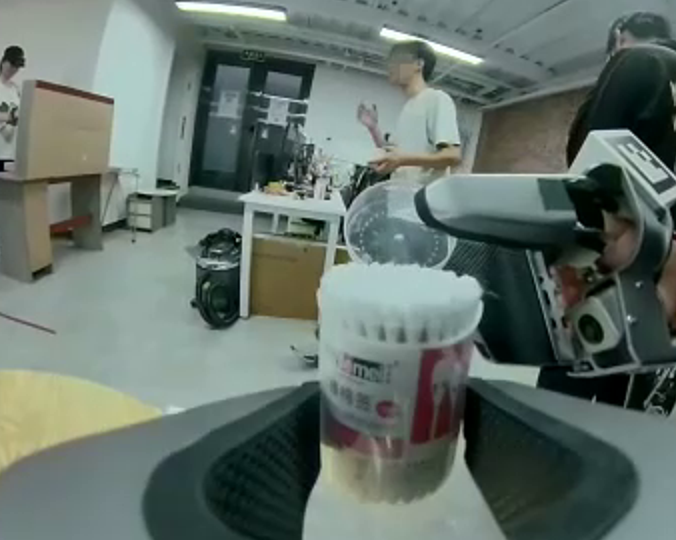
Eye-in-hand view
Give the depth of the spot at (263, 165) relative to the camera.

192.3 centimeters.

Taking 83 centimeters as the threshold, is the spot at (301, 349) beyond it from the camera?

Yes.

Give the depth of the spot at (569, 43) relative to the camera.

201.2 centimeters.

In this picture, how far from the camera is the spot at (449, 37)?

265.3 centimeters.

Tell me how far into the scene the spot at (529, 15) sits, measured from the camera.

185.9 centimeters.

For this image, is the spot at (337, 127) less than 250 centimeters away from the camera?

No.

